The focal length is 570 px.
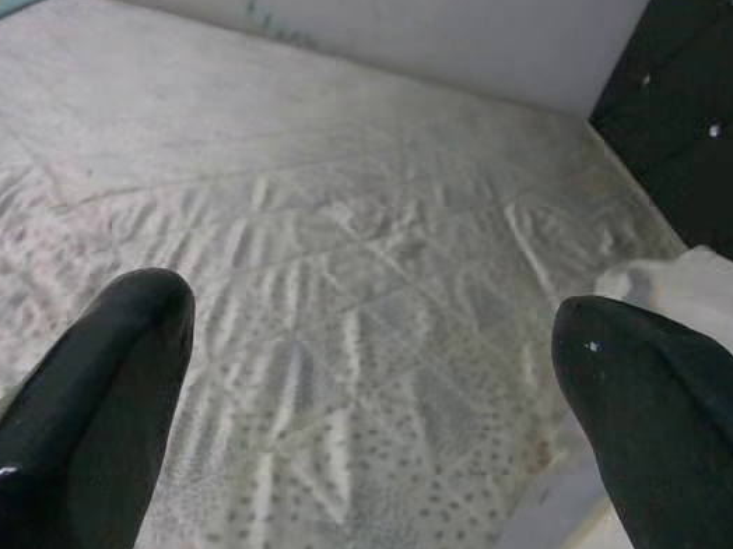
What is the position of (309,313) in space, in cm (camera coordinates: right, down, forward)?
(-6.1, 4.2, 60.9)

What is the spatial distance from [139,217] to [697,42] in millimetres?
1016

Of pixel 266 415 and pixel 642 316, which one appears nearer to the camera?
pixel 642 316

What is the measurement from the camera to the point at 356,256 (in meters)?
0.715

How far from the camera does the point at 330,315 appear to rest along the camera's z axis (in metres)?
0.617

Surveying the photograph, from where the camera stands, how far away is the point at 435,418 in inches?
21.52

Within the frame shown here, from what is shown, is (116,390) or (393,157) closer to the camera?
(116,390)

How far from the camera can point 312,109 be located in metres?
1.032

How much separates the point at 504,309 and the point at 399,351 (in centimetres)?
18.2

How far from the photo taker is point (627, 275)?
676 mm

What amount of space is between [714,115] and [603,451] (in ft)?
3.585

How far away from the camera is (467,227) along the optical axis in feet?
2.786

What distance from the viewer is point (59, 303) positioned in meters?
0.525

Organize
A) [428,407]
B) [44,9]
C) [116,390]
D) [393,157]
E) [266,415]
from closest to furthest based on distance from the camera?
[116,390] < [266,415] < [428,407] < [393,157] < [44,9]

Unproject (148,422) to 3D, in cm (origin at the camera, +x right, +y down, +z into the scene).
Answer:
(-3.1, 2.1, 8.0)

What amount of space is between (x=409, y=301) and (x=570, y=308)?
1.891 ft

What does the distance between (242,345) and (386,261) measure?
244 millimetres

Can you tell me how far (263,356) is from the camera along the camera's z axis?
0.545 metres

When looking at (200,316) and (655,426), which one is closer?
(655,426)

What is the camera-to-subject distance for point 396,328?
0.631 meters

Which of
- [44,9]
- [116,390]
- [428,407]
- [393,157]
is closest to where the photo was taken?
[116,390]

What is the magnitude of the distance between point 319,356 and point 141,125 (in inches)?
19.38

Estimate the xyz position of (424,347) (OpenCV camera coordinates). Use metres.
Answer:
(0.062, 0.079, 0.622)
